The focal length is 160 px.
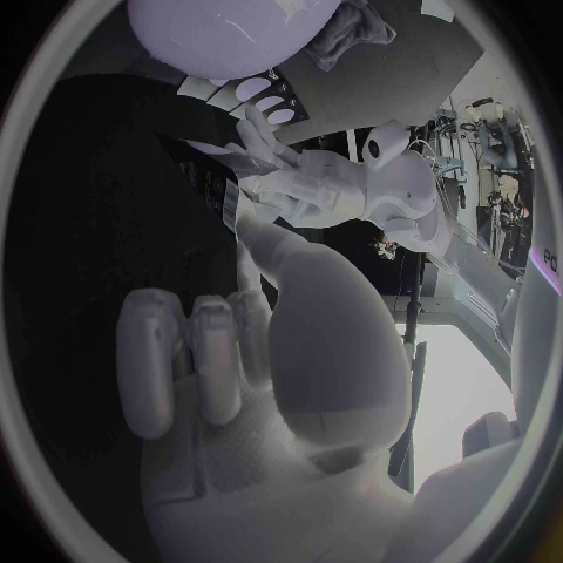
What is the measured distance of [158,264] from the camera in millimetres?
466

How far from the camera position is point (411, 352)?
16.34 inches

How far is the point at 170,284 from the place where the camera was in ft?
1.656

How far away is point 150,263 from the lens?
1.438 feet

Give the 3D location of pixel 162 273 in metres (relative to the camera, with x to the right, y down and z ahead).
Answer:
(-0.414, -0.021, 0.477)

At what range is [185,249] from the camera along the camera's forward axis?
0.567 metres

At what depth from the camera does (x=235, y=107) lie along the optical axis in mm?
295

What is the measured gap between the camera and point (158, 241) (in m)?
0.466

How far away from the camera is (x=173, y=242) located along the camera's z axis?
51.6cm

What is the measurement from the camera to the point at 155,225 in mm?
449
